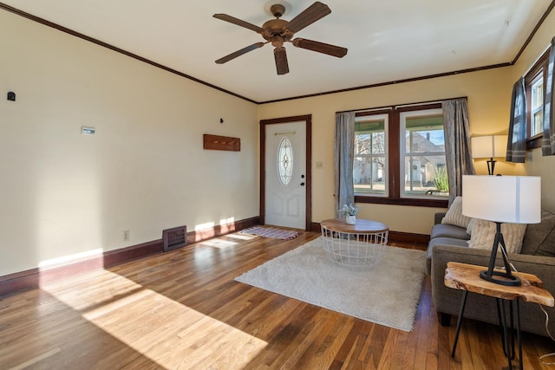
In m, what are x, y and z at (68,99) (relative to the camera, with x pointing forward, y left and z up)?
(3.04, 2.32, 0.95)

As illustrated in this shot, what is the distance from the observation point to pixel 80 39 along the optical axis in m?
3.11

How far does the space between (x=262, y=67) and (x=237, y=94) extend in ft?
4.94

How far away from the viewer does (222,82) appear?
15.4 ft

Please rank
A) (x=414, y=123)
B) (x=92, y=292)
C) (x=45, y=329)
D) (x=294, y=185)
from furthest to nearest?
(x=294, y=185), (x=414, y=123), (x=92, y=292), (x=45, y=329)

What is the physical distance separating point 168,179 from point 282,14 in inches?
108

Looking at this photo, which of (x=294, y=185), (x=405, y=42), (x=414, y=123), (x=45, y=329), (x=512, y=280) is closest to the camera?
(x=512, y=280)

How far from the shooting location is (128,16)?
2.72 meters

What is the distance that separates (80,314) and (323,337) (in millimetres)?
1969

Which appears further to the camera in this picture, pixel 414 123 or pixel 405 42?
pixel 414 123

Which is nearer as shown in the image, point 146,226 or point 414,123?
point 146,226

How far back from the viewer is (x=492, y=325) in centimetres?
209

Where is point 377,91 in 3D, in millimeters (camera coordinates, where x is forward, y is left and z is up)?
(4762, -1742, 1628)

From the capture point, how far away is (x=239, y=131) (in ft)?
18.2

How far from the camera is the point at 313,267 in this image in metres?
3.30

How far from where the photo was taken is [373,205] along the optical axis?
4883 mm

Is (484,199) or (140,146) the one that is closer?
(484,199)

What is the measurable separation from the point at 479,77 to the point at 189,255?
495cm

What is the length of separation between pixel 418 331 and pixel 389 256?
176 centimetres

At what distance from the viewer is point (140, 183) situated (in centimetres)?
376

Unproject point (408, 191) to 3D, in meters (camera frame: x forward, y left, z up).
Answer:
(4.62, -2.20, -0.12)

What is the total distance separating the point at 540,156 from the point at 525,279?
1.92m

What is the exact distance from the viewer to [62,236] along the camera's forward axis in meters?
3.00
